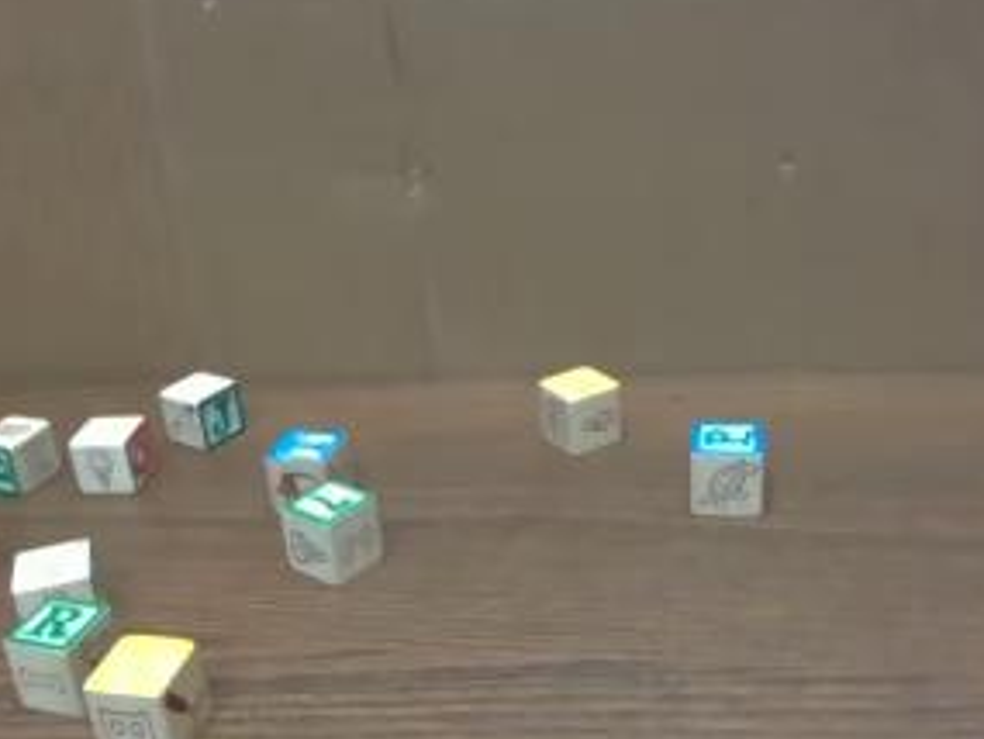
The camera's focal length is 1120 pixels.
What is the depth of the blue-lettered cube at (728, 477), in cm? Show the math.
Real size ~ 4.0 cm
Edge pixels: (728, 423), (728, 516)
Size in the image = 516 - 423 = 93 px
Distance from the camera = focal length * real size / size in the image = 1120 * 4.0 / 93 = 48.2 cm
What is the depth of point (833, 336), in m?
0.59
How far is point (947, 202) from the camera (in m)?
0.54
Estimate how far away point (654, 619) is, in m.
0.42
